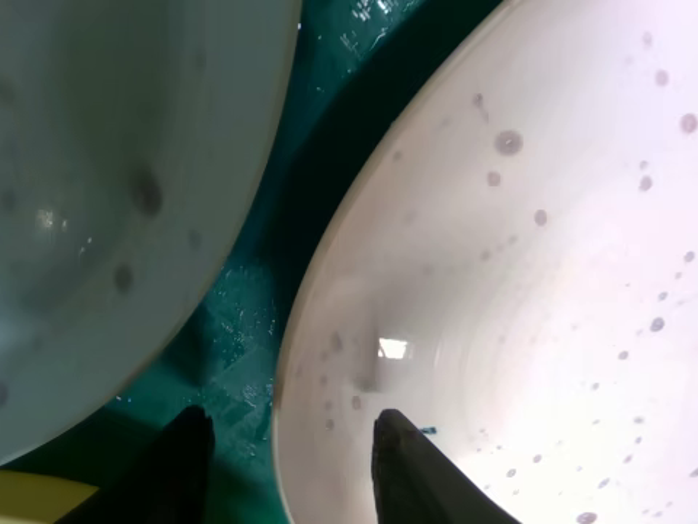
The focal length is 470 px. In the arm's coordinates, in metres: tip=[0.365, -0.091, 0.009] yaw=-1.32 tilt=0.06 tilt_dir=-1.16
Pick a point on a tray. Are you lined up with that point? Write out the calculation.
Tray: pixel (263, 277)
Spot straight below the gripper: (287, 402)
Error right in the picture ≈ -0.004 m
Error up in the picture ≈ 0.028 m
Picture right, in the arm's axes = (cos(yaw), sin(yaw)) = (cos(-1.32), sin(-1.32)) = (0.248, -0.969)
Picture up, in the arm's axes = (-sin(yaw), cos(yaw)) = (0.969, 0.248)
Move = error right · picture right + error up · picture up = -0.004 · (0.248, -0.969) + 0.028 · (0.969, 0.248) = (0.026, 0.011) m
New position = tip + move = (0.365, -0.091) + (0.026, 0.011) = (0.391, -0.080) m
Length of the move = √(0.026² + 0.011²) = 0.028 m
Lined up (within 0.02 m)? 0.028 ≥ 0.02, so no
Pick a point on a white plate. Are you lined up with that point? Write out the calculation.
White plate: pixel (553, 262)
Spot straight below the gripper: (287, 402)
Error right in the picture ≈ 0.057 m
Error up in the picture ≈ 0.029 m
Picture right, in the arm's axes = (cos(yaw), sin(yaw)) = (cos(-1.32), sin(-1.32)) = (0.248, -0.969)
Picture up, in the arm's axes = (-sin(yaw), cos(yaw)) = (0.969, 0.248)
Move = error right · picture right + error up · picture up = 0.057 · (0.248, -0.969) + 0.029 · (0.969, 0.248) = (0.042, -0.048) m
New position = tip + move = (0.365, -0.091) + (0.042, -0.048) = (0.407, -0.139) m
Length of the move = √(0.042² + (-0.048)²) = 0.064 m
Lined up (within 0.02 m)? 0.064 ≥ 0.02, so no
